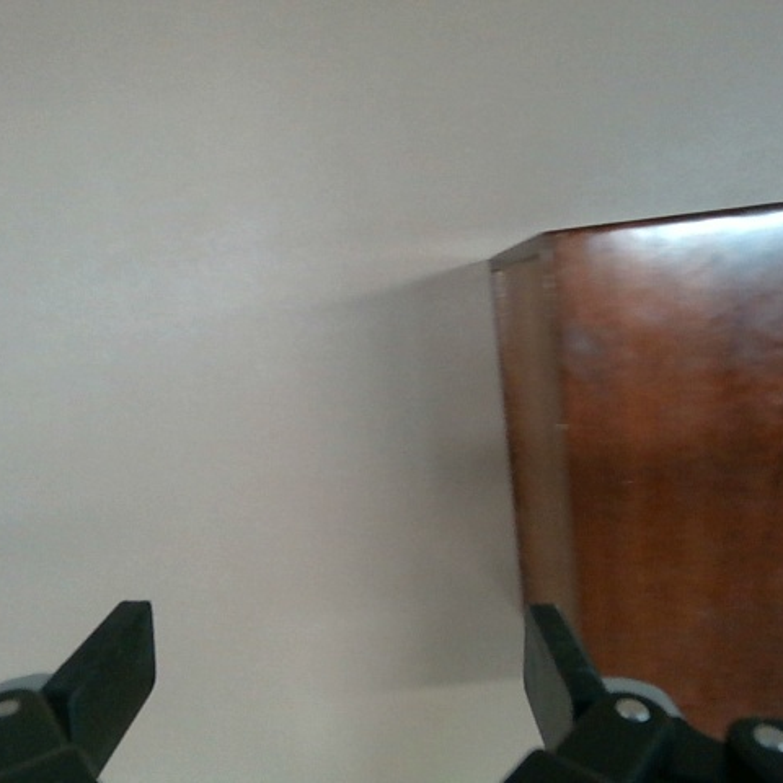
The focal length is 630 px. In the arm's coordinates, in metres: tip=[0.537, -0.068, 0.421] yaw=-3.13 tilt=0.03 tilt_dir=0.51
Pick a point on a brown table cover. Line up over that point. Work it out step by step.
Brown table cover: pixel (733, 457)
Spot straight below the gripper: (381, 417)
Offset right in the image ≈ 0.214 m
Offset up in the image ≈ 0.003 m
Image right, in the arm's axes = (cos(yaw), sin(yaw)) = (cos(-3.13), sin(-3.13)) = (-1.000, -0.012)
Image up, in the arm's axes = (-sin(yaw), cos(yaw)) = (0.012, -1.000)
Move = offset right × image right + offset up × image up = 0.214 × (-1.000, -0.012) + 0.003 × (0.012, -1.000) = (-0.214, -0.006) m
New position = tip + move = (0.537, -0.068) + (-0.214, -0.006) = (0.323, -0.074) m
Length of the move = √((-0.214)² + (-0.006)²) = 0.214 m
Lined up before moving (within 0.02 m)? 0.214 ≥ 0.02, so no
